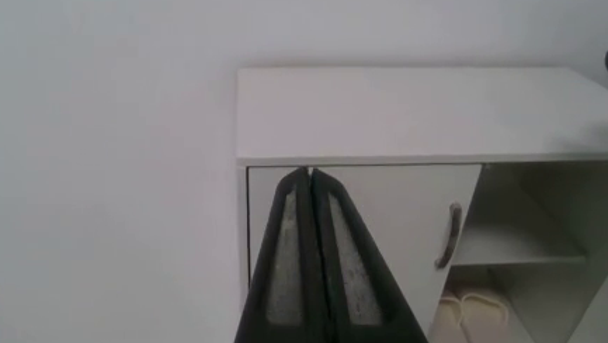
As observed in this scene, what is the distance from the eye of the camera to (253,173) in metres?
0.369

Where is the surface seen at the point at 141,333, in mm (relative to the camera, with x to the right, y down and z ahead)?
(-284, 283, 772)

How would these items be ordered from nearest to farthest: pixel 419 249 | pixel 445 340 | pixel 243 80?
pixel 419 249, pixel 243 80, pixel 445 340

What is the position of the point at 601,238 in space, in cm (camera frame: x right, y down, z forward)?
(32.7, 7.5, 52.8)

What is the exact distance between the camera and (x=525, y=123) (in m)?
0.453

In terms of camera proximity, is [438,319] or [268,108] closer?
[268,108]

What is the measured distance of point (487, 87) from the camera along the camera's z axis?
0.532m

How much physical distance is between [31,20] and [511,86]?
53.9 centimetres

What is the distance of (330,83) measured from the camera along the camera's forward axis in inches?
20.54

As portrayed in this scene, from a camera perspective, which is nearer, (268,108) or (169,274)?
(268,108)

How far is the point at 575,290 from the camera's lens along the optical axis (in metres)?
0.571

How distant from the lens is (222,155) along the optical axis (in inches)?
24.18

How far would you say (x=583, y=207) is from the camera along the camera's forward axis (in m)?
0.564

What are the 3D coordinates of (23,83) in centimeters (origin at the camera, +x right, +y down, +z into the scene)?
(-33.4, -10.5, 53.6)

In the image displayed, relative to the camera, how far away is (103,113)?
56.6 centimetres

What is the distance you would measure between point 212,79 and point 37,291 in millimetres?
457

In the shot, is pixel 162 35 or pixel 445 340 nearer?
pixel 162 35

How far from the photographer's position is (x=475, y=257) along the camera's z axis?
0.545 m

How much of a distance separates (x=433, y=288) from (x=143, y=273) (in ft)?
1.475

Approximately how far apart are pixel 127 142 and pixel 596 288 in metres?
0.585

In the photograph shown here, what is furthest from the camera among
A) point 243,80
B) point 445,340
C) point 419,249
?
point 445,340

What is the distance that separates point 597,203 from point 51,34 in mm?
643

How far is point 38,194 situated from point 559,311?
0.703 metres
